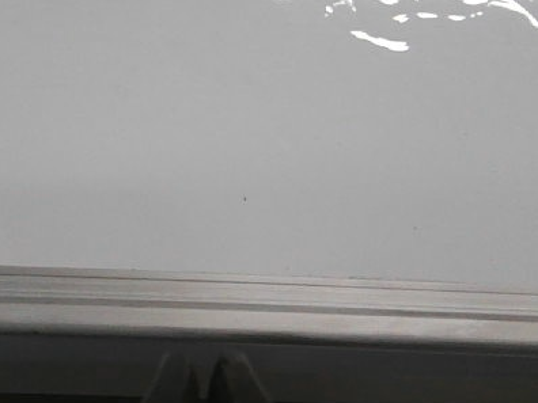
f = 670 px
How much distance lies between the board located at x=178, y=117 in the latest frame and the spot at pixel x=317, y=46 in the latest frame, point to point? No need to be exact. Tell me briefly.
Around 49 millimetres.
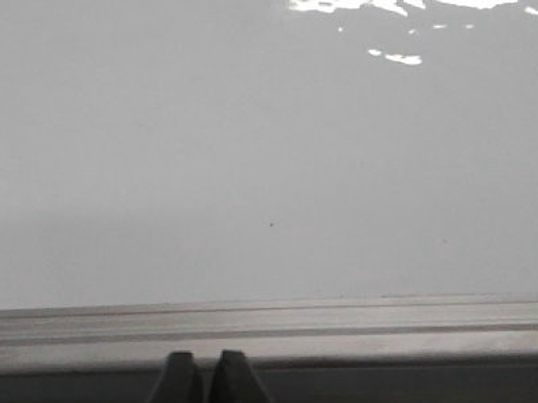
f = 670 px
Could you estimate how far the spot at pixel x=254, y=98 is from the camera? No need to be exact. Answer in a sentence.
It's 214 millimetres away.
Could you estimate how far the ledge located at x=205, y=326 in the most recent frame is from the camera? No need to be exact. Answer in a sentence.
That's 202 millimetres.
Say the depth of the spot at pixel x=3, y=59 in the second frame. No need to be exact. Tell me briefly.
Maybe 213 millimetres.
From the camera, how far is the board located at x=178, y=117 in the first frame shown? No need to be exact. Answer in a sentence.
It's roughly 206 millimetres from the lens.
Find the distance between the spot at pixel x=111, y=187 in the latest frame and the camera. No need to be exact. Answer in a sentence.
It's about 209 millimetres away.
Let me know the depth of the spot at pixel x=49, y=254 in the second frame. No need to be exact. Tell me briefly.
Around 205 millimetres.
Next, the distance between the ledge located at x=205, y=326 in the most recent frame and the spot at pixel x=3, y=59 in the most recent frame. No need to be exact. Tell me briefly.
Estimated: 109 millimetres.
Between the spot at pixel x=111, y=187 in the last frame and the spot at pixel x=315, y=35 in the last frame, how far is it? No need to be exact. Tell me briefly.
Somewhere around 81 millimetres.
